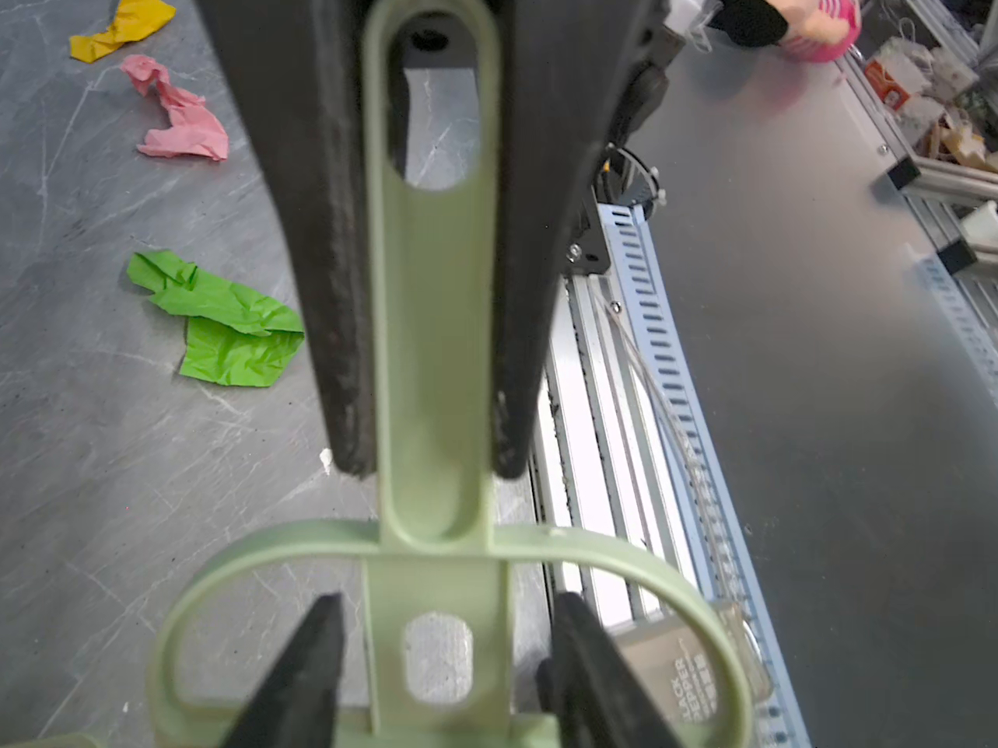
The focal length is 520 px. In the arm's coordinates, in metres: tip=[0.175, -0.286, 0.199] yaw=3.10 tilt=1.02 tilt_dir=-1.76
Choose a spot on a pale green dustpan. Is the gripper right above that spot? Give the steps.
Pale green dustpan: pixel (438, 559)
Going straight down, the gripper lands at: (445, 627)
Gap right in the picture: about -0.005 m
Gap up in the picture: about 0.008 m
Picture right, in the arm's axes = (cos(yaw), sin(yaw)) = (cos(3.10), sin(3.10)) = (-0.999, 0.042)
Picture up, in the arm's axes = (-sin(yaw), cos(yaw)) = (-0.042, -0.999)
Move = gap right * picture right + gap up * picture up = -0.005 * (-0.999, 0.042) + 0.008 * (-0.042, -0.999) = (0.005, -0.008) m
Goal = tip + move = (0.175, -0.286) + (0.005, -0.008) = (0.180, -0.294) m
Distance to move = sqrt(0.005^2 + (-0.008)^2) = 0.009 m
Lined up (within 0.02 m)? 0.009 < 0.02, so yes
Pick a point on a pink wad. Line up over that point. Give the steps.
Pink wad: pixel (194, 134)
Going straight down, the gripper lands at: (445, 627)
Gap right in the picture: about -0.130 m
Gap up in the picture: about 0.285 m
Picture right, in the arm's axes = (cos(yaw), sin(yaw)) = (cos(3.10), sin(3.10)) = (-0.999, 0.042)
Picture up, in the arm's axes = (-sin(yaw), cos(yaw)) = (-0.042, -0.999)
Move = gap right * picture right + gap up * picture up = -0.130 * (-0.999, 0.042) + 0.285 * (-0.042, -0.999) = (0.118, -0.290) m
Goal = tip + move = (0.175, -0.286) + (0.118, -0.290) = (0.293, -0.576) m
Distance to move = sqrt(0.118^2 + (-0.290)^2) = 0.313 m
Lined up before moving (within 0.02 m)? 0.313 >= 0.02, so no
